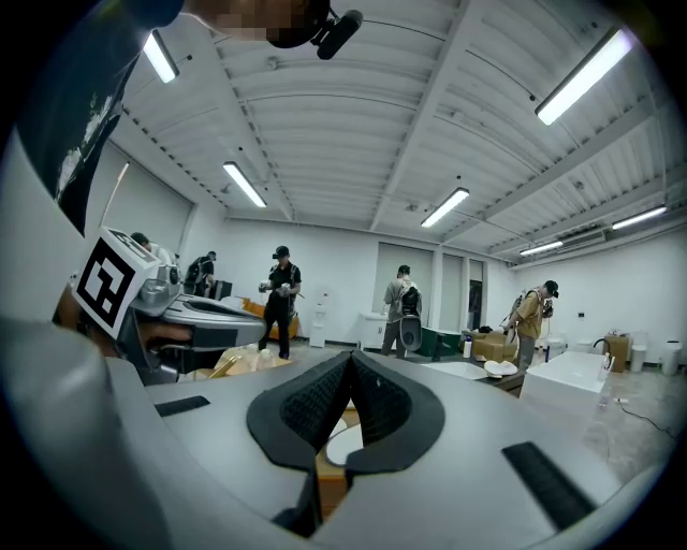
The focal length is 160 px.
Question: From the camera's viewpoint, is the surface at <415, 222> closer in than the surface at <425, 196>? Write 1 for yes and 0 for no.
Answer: 0

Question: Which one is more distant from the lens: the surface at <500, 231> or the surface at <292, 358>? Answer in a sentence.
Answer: Checking the surface at <500, 231> against the surface at <292, 358>, the farther from the camera turns out to be the surface at <500, 231>.

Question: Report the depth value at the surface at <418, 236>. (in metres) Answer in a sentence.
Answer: The surface at <418, 236> has a depth from the camera of 3.67 meters.

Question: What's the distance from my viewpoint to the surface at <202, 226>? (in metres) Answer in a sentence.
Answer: The surface at <202, 226> has a depth from the camera of 2.82 meters.

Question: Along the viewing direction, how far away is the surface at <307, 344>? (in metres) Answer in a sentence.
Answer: The depth of the surface at <307, 344> is 3.11 meters.

